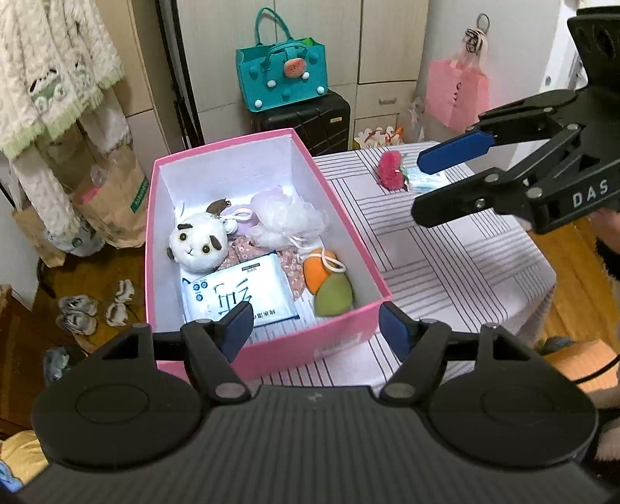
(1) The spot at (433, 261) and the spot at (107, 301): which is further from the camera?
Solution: For the spot at (433, 261) versus the spot at (107, 301), the deeper object is the spot at (107, 301).
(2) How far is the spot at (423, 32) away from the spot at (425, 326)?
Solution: Measured in 3D, the distance from the spot at (423, 32) to the spot at (425, 326) is 140.1 cm.
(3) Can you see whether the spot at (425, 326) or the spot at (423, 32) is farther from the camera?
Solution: In terms of distance to the camera, between the spot at (425, 326) and the spot at (423, 32) the larger belongs to the spot at (423, 32).
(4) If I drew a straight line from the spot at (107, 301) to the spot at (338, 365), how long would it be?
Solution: The 3D distance between the spot at (107, 301) and the spot at (338, 365) comes to 111.9 cm.
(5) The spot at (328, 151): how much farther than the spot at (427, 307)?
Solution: Seen from the camera, the spot at (328, 151) lies further off than the spot at (427, 307) by about 74.6 cm.
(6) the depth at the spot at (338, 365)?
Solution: Along the camera's viewing axis, the spot at (338, 365) is 29.2 cm out.
